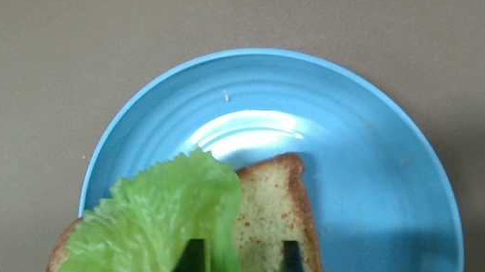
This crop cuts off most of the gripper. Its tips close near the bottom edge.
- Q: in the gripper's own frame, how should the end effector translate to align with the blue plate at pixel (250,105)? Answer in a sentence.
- The offset is 0.1 inches to the right and 2.7 inches up.
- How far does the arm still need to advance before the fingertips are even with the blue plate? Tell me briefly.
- Around 1.7 inches to go.
